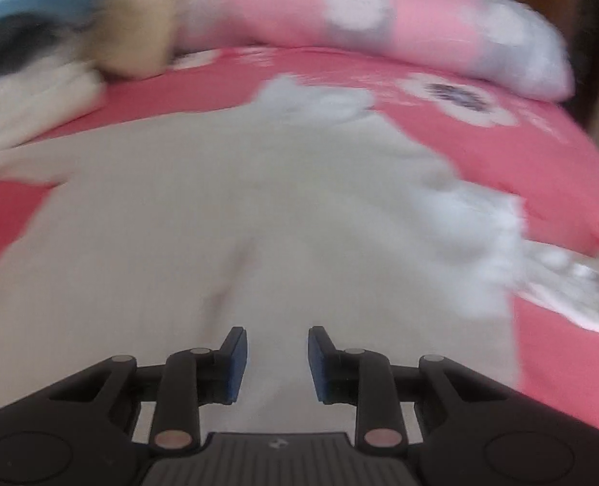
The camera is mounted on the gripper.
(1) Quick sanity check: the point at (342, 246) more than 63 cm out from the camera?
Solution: no
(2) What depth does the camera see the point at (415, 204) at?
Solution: The depth of the point at (415, 204) is 31.0 cm.
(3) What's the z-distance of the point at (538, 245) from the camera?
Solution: The point at (538, 245) sits 30.6 cm from the camera.
